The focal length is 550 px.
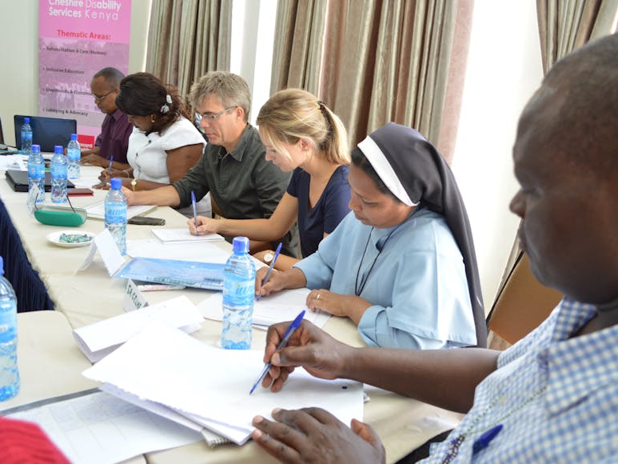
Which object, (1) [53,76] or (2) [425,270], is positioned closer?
(2) [425,270]

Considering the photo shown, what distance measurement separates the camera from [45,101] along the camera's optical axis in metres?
5.93

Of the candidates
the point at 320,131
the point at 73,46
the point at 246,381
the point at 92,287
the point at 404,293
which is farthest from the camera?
the point at 73,46

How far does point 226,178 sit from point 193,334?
1.72 m

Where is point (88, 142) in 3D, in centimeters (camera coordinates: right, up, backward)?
(-225, 91, -562)

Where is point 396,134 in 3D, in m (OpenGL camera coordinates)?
(0.23, 0.26, -1.46)

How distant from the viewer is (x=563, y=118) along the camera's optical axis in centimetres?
65

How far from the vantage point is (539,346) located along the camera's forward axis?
91cm

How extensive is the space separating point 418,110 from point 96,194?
66.7 inches

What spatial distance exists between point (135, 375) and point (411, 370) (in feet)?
1.77

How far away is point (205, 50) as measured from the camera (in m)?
4.84

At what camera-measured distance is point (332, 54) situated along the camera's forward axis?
3385 mm

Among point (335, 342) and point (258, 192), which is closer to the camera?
point (335, 342)

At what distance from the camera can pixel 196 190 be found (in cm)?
305

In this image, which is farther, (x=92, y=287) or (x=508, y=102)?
(x=508, y=102)

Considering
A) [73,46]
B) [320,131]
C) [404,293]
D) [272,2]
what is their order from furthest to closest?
1. [73,46]
2. [272,2]
3. [320,131]
4. [404,293]

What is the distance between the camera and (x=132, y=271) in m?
1.69

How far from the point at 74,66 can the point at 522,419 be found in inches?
240

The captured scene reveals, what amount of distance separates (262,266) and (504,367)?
1034mm

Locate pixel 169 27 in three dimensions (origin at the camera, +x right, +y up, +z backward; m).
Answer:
(-1.37, 2.01, -5.41)

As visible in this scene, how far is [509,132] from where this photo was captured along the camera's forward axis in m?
2.47

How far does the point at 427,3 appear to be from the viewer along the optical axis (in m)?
2.66

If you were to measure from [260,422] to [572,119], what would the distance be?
675mm
